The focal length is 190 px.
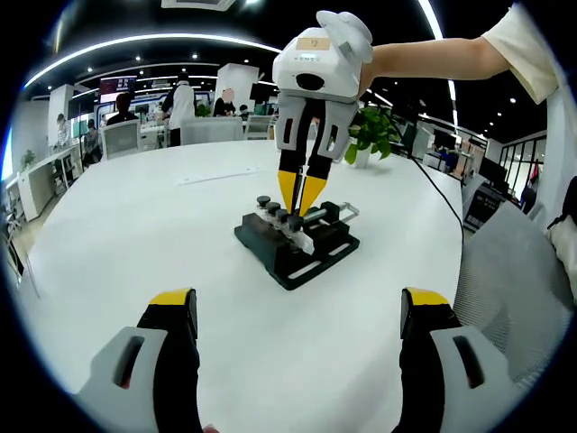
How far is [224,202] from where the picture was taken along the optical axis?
1.229ft

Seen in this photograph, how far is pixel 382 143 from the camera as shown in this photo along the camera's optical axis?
0.740 m

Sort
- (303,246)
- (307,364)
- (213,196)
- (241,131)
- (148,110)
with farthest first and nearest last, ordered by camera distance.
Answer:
(148,110) > (241,131) > (213,196) > (303,246) > (307,364)

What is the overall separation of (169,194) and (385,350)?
0.482m

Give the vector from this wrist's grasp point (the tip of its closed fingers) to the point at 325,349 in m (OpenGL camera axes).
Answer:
(0.024, -0.071, -0.023)

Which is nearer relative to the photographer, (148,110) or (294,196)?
(294,196)

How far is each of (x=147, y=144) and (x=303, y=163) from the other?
256.3 centimetres

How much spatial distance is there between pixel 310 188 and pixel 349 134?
0.220 feet

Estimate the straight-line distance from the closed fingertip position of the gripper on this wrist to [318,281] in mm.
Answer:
110

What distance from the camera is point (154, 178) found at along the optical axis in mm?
454

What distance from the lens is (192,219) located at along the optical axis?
30.0 cm

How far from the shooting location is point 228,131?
1231mm

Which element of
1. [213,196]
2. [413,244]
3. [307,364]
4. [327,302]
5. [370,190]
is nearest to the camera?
[307,364]

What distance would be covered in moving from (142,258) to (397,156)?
189.8 centimetres

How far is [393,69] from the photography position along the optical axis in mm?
172

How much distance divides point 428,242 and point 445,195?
0.556m

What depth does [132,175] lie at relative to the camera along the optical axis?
461 mm

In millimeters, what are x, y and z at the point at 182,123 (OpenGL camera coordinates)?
(-747, 565, -1006)

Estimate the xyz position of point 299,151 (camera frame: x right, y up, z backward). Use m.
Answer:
(0.004, 0.060, -0.194)

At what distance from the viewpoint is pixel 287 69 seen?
116 millimetres

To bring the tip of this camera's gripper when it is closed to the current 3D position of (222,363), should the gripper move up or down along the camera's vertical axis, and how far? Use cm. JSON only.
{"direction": "down", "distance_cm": 7.2}

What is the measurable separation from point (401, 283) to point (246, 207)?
302 millimetres

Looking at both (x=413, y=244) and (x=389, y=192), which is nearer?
(x=413, y=244)

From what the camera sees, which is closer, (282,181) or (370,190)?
(282,181)

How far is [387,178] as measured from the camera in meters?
0.739

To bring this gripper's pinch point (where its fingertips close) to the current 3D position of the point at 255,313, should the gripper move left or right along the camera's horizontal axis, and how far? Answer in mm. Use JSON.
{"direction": "left", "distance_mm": 44}

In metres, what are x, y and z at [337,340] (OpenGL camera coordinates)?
(0.040, -0.126, -0.148)
